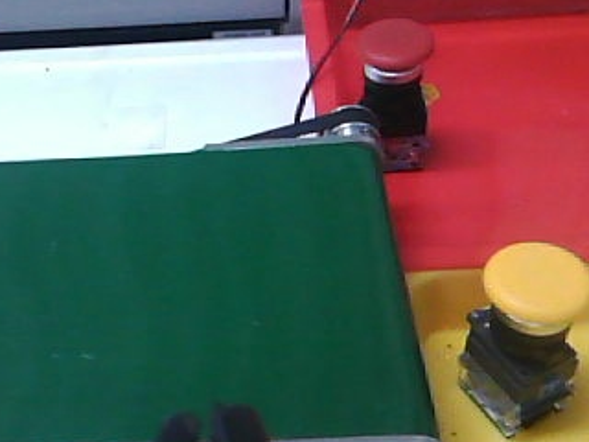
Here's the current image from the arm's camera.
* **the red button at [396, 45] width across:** 3 cm
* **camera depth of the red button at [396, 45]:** 43 cm
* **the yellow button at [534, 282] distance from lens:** 33 cm
